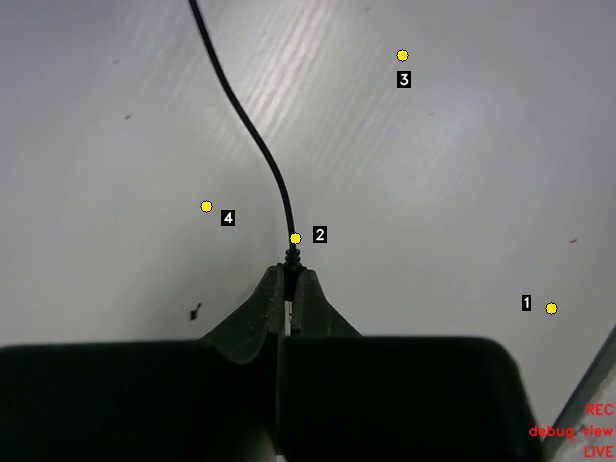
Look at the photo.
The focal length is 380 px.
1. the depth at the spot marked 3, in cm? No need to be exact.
17 cm.
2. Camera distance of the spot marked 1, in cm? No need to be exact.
21 cm.
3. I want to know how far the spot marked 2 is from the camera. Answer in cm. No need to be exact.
17 cm.
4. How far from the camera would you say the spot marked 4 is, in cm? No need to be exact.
17 cm.
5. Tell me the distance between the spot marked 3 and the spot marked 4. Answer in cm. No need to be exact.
11 cm.
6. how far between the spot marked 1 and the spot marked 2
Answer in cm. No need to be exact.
15 cm.
